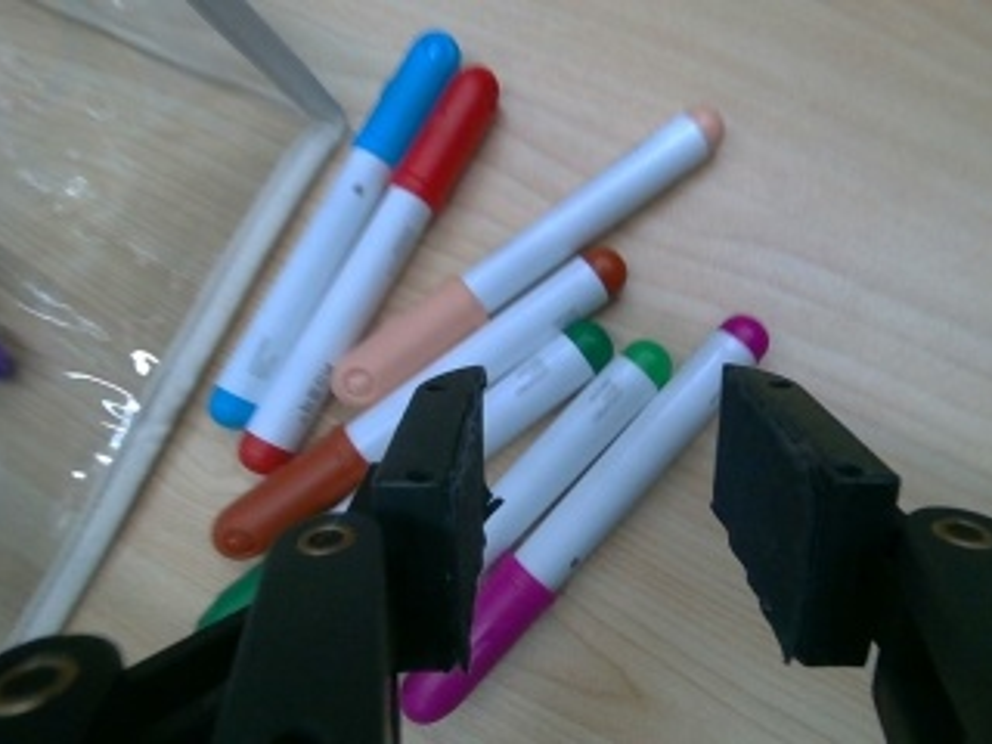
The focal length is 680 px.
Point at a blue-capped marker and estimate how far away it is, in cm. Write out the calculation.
Location: (429, 66)
Opposite edges: (312, 217), (355, 242)
Size in the image = sqrt((355 - 312)**2 + (242 - 217)**2) = 50 px
Actual size ~ 1.4 cm
Depth = focal length * actual size / size in the image = 680 * 1.4 / 50 = 19.0 cm
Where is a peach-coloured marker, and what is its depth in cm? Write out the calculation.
Location: (410, 339)
Opposite edges: (335, 394), (716, 118)
Size in the image = sqrt((716 - 335)**2 + (394 - 118)**2) = 470 px
Actual size ~ 13.5 cm
Depth = focal length * actual size / size in the image = 680 * 13.5 / 470 = 19.5 cm
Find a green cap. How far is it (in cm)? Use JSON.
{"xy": [584, 333], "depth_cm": 18.5}
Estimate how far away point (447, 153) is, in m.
0.199
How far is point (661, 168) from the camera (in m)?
0.193
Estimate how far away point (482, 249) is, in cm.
20.6
